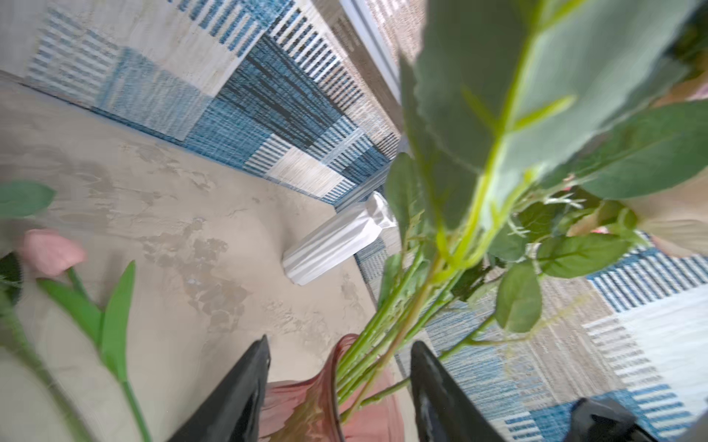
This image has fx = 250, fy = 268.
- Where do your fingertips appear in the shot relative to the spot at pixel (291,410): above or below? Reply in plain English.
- In the shot, the fingertips are above the spot at pixel (291,410).
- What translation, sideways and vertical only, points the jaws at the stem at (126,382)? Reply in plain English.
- Just 22cm to the left and 17cm down.
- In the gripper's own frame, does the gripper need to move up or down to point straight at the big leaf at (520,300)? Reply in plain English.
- For pointing at the big leaf at (520,300), the required vertical shift in the gripper's frame is down.
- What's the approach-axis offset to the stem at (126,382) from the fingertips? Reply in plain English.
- 9cm in the pointing direction.
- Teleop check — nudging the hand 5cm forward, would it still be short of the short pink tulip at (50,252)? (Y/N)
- Y.
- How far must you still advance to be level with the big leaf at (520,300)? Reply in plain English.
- 7cm ahead.
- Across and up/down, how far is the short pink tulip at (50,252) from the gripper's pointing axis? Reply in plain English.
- The in-plane displacement from the gripper axis to the short pink tulip at (50,252) amounts to 27cm to the left and 5cm down.
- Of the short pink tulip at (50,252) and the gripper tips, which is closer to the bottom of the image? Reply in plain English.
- The gripper tips are nearer the bottom of the image than the short pink tulip at (50,252).
